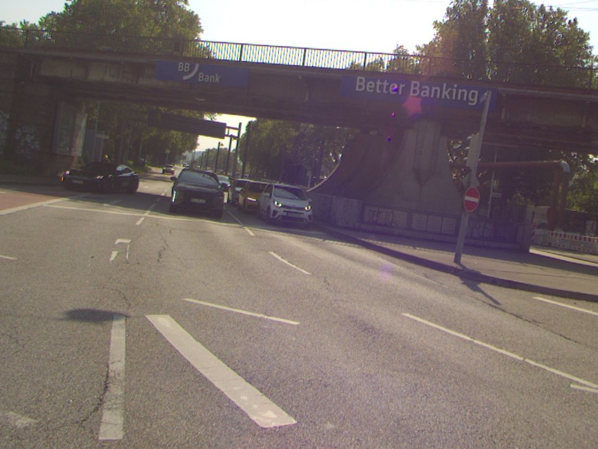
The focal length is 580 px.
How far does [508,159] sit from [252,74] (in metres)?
27.2

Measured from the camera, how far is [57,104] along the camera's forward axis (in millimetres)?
33892

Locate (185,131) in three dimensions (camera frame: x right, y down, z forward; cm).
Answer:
(-1353, -1091, 7235)

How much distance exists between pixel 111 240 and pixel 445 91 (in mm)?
15378

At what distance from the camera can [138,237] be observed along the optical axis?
13.3 metres

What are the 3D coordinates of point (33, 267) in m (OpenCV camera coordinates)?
(-3.51, 0.53, 8.39)

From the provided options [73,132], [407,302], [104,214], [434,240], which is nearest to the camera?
[407,302]

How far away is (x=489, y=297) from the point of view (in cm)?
1039

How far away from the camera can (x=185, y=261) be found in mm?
10510

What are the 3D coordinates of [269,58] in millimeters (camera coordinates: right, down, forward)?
(-1288, -7243, 26393)

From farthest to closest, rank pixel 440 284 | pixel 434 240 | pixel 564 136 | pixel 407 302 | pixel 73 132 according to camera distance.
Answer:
pixel 73 132 → pixel 564 136 → pixel 434 240 → pixel 440 284 → pixel 407 302

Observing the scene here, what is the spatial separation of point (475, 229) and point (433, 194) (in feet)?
13.2

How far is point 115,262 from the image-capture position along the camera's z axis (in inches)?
373

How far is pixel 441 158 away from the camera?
80.2 ft

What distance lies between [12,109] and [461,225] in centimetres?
2491

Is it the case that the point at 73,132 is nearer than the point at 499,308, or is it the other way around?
the point at 499,308

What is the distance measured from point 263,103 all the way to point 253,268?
2042cm

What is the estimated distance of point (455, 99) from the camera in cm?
2269

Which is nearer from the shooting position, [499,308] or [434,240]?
[499,308]

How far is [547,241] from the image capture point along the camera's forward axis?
37.7 metres

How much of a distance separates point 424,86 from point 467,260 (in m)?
10.3

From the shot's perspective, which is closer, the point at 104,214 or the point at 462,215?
the point at 104,214

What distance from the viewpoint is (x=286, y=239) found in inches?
664
